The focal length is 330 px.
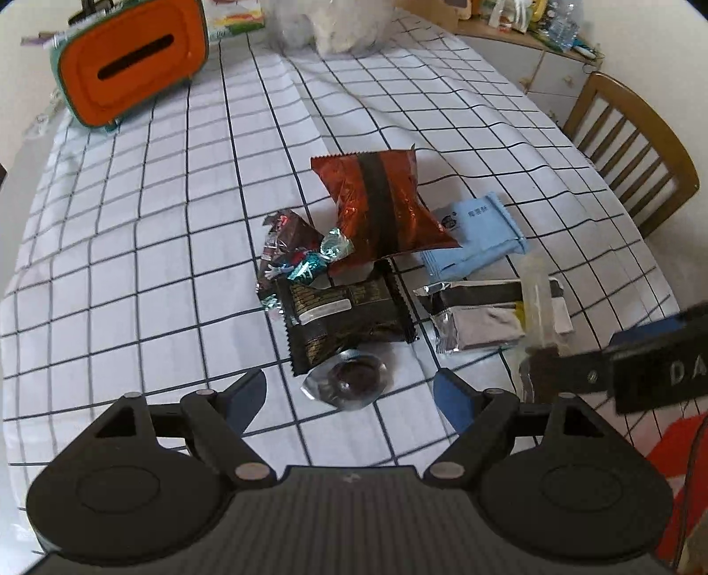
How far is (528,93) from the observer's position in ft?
2.134

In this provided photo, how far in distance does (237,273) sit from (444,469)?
194mm

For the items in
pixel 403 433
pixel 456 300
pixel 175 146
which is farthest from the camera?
pixel 175 146

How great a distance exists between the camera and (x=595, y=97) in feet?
2.091

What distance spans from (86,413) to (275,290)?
164 mm

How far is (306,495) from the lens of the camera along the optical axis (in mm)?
53

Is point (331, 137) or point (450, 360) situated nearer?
point (450, 360)

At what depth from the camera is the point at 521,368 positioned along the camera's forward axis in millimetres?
190

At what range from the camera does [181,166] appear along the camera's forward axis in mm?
263

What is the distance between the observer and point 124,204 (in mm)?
241

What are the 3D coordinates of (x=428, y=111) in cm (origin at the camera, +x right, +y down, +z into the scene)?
(8.8, -20.9, 32.8)

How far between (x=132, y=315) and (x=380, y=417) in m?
0.183

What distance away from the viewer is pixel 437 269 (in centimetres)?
22.9

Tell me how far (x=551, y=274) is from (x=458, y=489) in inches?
9.53

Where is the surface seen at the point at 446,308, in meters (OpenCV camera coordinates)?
(0.060, 0.008, 0.203)

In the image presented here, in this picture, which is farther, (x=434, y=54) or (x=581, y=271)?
(x=434, y=54)

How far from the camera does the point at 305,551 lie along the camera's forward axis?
40mm

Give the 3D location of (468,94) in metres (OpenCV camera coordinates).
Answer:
(0.152, -0.260, 0.353)

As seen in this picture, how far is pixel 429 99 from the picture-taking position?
0.342m

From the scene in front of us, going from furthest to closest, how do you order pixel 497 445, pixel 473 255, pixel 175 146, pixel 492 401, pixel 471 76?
pixel 471 76, pixel 175 146, pixel 473 255, pixel 492 401, pixel 497 445

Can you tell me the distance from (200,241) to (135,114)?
0.255m

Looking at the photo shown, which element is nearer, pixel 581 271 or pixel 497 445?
pixel 497 445

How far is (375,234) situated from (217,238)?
4.66 inches
